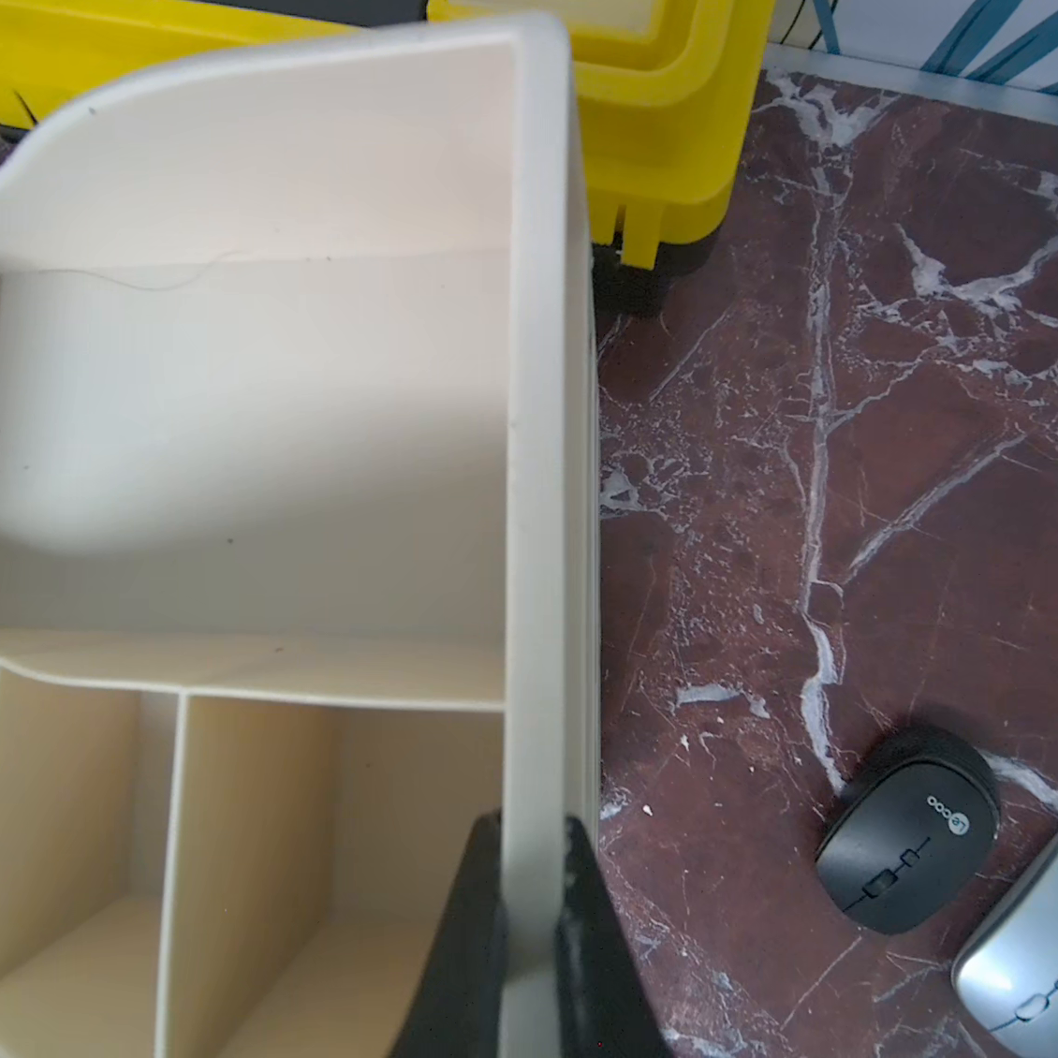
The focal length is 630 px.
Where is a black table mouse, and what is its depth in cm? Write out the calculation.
Position in the image: (916, 826)
Edge pixels: (852, 918), (968, 744)
Apparent span = √((968 - 852)² + (918 - 744)²) = 209 px
Actual span ≈ 9.9 cm
Distance = focal length · actual span / apparent span = 630 · 9.9 / 209 = 29.8 cm
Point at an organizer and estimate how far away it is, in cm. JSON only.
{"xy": [179, 287], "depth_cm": 16.1}
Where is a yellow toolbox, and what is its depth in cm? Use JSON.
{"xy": [36, 18], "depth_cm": 24.0}
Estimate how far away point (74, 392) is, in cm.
16.3
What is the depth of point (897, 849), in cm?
30.7
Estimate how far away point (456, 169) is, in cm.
12.1
